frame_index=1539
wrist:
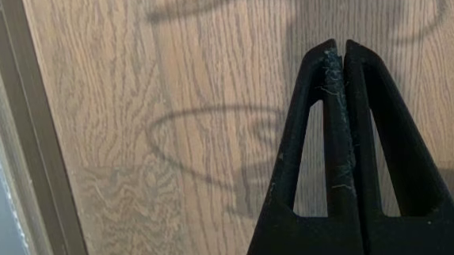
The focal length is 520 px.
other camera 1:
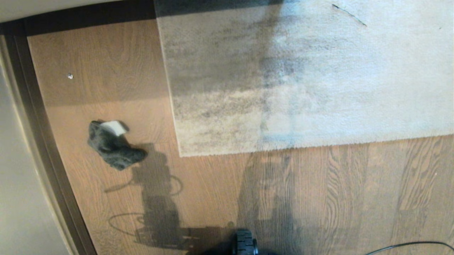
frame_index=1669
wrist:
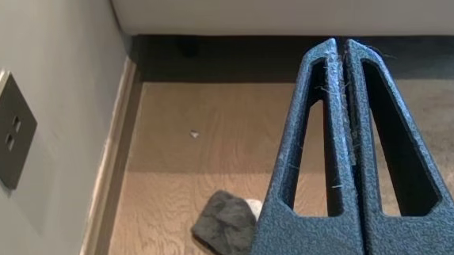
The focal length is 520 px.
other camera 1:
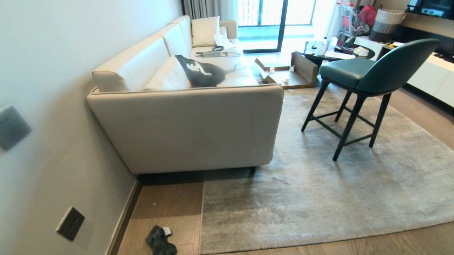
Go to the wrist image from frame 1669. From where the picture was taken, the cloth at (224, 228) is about 807 mm away.
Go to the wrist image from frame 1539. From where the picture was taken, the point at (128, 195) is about 595 mm away.
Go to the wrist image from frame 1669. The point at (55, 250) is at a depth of 677 mm.
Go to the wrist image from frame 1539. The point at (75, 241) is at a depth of 612 mm.
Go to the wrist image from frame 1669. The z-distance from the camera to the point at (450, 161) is 890 mm.
